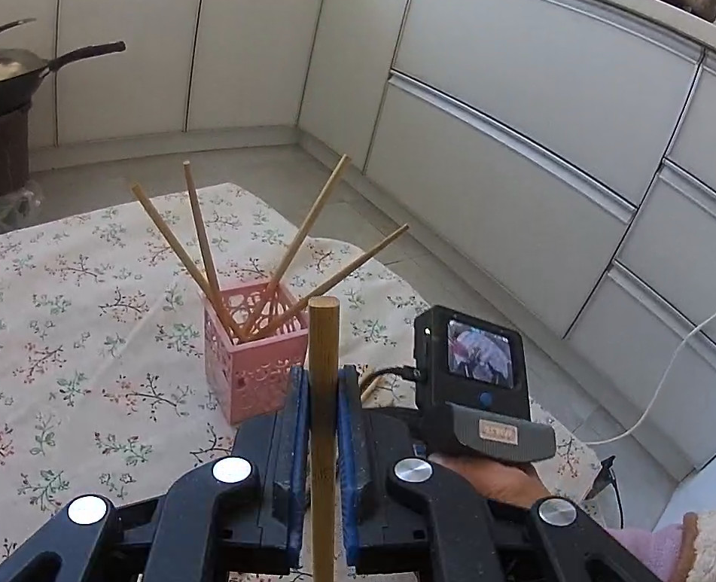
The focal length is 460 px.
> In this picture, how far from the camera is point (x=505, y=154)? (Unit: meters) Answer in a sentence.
It's 0.936 m away.
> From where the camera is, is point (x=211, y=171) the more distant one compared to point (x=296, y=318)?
yes
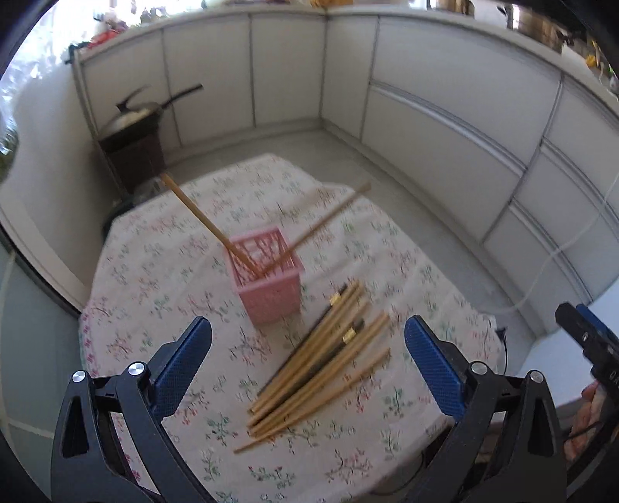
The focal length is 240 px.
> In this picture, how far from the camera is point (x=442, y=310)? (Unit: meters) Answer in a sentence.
It's 0.328 m away.
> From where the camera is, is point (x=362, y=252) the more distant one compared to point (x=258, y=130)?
no
